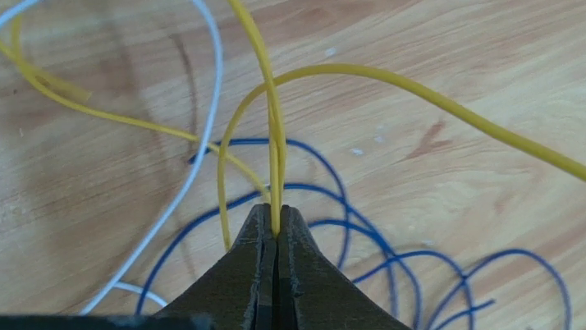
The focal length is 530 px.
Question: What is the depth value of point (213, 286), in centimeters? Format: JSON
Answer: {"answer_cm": 9.1}

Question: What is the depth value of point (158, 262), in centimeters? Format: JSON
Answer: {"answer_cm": 18.0}

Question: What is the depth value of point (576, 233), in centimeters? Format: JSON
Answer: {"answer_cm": 27.7}

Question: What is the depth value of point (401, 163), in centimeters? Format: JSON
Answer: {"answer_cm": 22.0}

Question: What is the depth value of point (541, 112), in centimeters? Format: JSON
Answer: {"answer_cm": 25.4}

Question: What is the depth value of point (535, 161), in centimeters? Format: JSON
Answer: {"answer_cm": 25.6}

